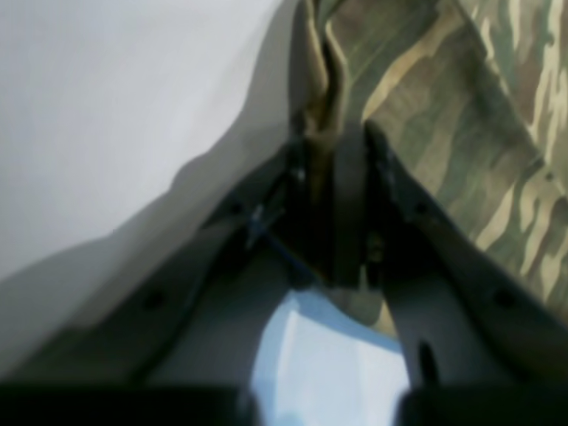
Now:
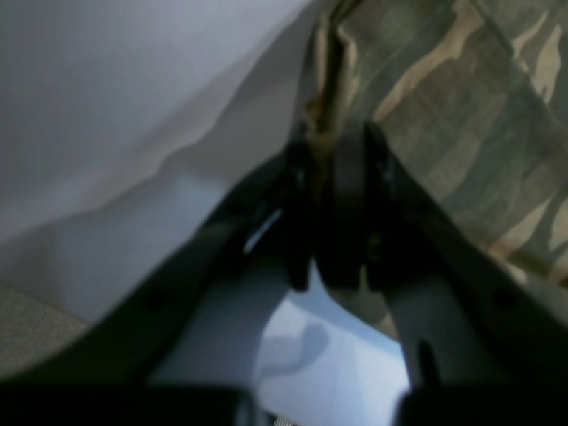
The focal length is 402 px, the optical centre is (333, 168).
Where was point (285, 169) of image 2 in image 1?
on the gripper
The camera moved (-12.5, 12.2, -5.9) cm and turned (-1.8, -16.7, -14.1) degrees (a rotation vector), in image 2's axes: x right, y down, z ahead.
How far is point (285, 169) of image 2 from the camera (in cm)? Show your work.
Match in image 1: it moves with the camera, so can't triangulate
Depth by eye ~ 9.4 cm
